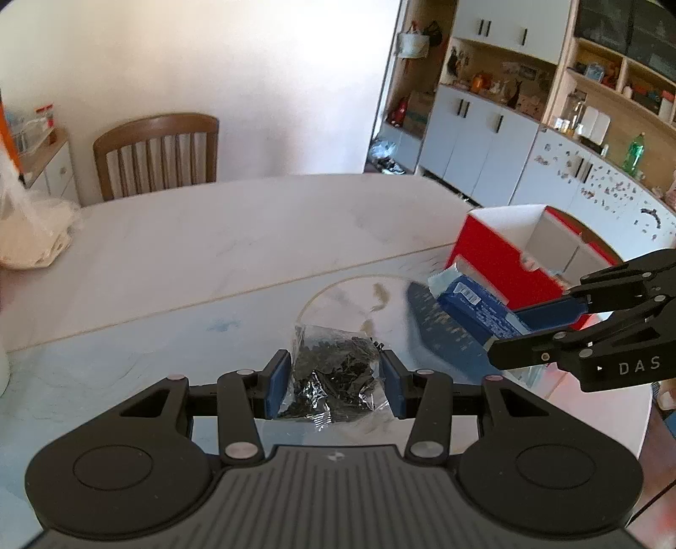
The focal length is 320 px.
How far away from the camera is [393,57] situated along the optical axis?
240.5 centimetres

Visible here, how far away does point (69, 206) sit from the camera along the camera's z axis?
361 millimetres

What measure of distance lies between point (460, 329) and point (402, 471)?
0.339 metres

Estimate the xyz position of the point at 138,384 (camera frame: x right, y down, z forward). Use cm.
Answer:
(-17.8, 9.3, 23.6)

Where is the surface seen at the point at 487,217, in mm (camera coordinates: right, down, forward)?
(213, -89, 401)

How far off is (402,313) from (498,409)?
0.970ft

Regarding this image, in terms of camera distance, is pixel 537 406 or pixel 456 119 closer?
pixel 537 406

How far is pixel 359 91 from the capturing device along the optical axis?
1.166 meters

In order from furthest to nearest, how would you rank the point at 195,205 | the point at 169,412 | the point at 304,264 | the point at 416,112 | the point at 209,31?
1. the point at 416,112
2. the point at 209,31
3. the point at 195,205
4. the point at 304,264
5. the point at 169,412

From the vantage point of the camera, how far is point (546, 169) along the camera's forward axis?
1.614m

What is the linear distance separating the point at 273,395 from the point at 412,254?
393mm

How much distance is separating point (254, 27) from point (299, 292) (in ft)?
3.321

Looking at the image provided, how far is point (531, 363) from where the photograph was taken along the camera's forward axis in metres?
0.141

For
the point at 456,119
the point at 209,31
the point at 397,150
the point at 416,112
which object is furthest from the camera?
the point at 397,150

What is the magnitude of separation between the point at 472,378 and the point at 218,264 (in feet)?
1.068

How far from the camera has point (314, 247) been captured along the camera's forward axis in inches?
17.09

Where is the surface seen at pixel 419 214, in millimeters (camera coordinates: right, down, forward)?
(159, -126, 575)

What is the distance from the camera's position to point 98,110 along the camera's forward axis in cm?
70.8

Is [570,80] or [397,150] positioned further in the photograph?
[397,150]

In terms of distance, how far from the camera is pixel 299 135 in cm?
118.8

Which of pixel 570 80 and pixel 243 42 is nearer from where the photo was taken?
pixel 243 42

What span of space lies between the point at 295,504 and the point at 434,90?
286.6 centimetres

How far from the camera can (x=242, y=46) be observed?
2.734 feet
